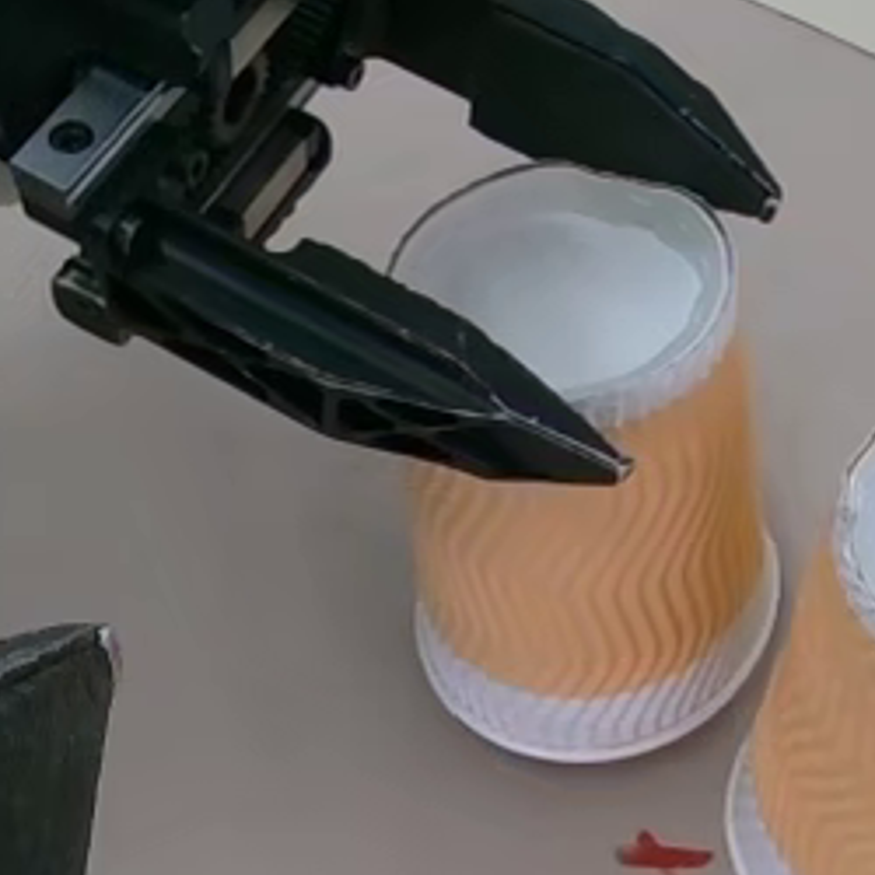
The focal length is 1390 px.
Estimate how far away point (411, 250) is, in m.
0.224
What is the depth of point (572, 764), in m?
0.269
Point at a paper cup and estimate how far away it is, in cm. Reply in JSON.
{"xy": [589, 621], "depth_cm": 23.6}
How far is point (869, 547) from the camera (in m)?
0.193
